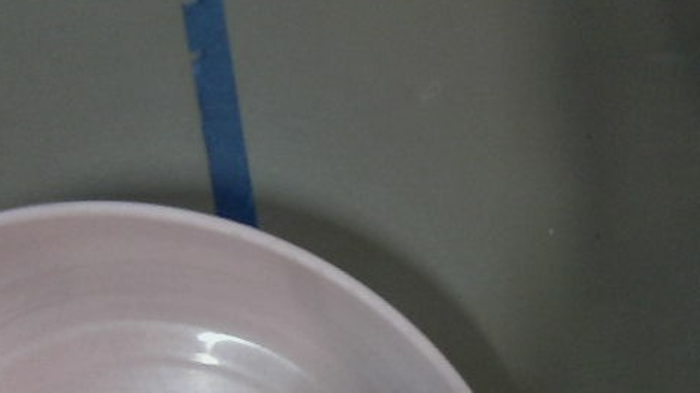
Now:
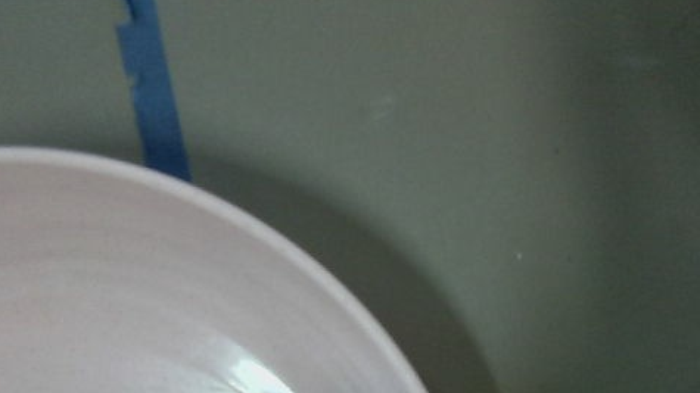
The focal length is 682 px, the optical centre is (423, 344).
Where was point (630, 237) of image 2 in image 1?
[664, 133]
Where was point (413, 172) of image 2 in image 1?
[429, 54]
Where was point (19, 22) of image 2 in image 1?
out of view
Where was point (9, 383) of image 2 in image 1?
out of view
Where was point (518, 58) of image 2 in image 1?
out of view
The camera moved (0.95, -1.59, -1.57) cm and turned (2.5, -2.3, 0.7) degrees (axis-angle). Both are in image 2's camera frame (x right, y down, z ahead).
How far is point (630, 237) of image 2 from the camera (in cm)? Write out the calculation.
In image 1: (664, 133)
Lens distortion: small
Without the rotation = (664, 133) rotated by (-2.5, 2.3, -0.7) degrees = (690, 159)
Shift in y = 159 - 237 = -78 px
Pixels from centre = 159 - 344 = -185 px
Depth = (focal length * move down - pixels from centre * move ahead) / shift = (682 * (-1.59) - (-185) * (-1.57)) / (-78) = (-1084.38 - 290.45) / (-78) = -1374.83 / (-78) = 17.6 cm
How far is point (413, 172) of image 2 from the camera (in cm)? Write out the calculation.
In image 1: (429, 54)
Lens distortion: small
Without the rotation = (429, 54) rotated by (-2.5, 2.3, -0.7) degrees = (453, 88)
Shift in y = 88 - 172 = -84 px
Pixels from centre = 88 - 344 = -256 px
Depth = (focal length * move down - pixels from centre * move ahead) / shift = (682 * (-1.59) - (-256) * (-1.57)) / (-84) = (-1084.38 - 401.92) / (-84) = -1486.3 / (-84) = 17.7 cm
